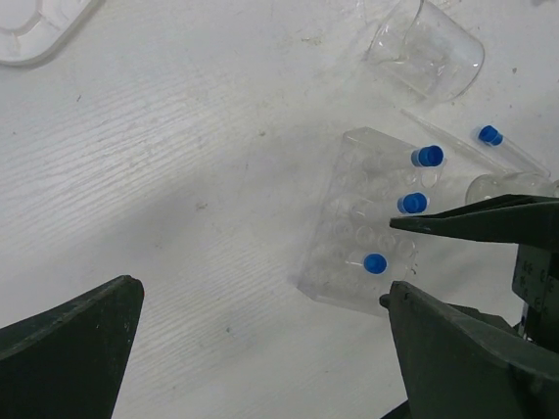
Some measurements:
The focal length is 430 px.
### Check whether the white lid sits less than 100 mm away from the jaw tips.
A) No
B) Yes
A

